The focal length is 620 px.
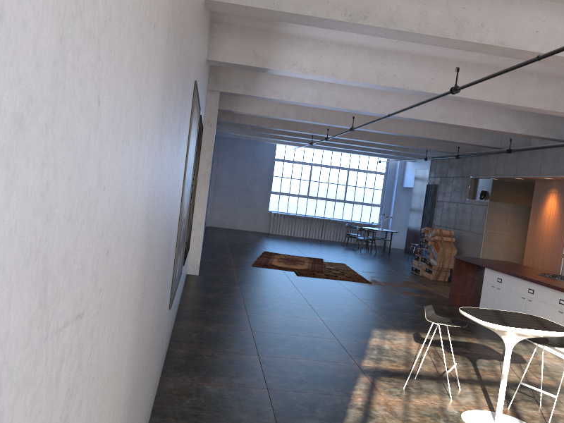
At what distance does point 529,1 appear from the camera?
20.3 ft

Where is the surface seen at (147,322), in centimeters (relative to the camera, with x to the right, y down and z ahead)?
(-72, 59, 333)

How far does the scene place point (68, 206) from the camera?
112cm

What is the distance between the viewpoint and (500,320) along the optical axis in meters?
5.26

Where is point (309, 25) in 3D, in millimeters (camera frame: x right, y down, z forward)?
(275, -1851, 6270)

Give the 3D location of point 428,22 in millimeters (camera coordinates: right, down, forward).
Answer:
(1407, -1821, 6075)

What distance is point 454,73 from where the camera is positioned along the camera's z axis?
9128 mm

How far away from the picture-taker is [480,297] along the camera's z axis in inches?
478

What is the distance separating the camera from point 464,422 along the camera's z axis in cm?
537

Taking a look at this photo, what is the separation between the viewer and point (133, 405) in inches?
119

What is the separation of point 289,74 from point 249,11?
3029mm

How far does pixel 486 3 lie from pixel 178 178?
354 cm

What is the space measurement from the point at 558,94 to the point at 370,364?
5232 mm

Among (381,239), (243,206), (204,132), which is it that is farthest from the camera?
(243,206)

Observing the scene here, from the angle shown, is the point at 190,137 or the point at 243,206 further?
the point at 243,206

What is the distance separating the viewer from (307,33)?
8626mm

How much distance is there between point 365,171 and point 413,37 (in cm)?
1936

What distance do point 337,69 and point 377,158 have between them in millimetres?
16864

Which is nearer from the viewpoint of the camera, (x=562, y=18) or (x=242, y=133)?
(x=562, y=18)

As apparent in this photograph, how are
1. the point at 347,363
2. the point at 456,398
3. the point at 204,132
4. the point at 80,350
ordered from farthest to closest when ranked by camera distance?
1. the point at 204,132
2. the point at 347,363
3. the point at 456,398
4. the point at 80,350

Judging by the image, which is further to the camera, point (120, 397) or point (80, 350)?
point (120, 397)

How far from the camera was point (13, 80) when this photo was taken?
750 millimetres

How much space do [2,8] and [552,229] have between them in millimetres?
13539
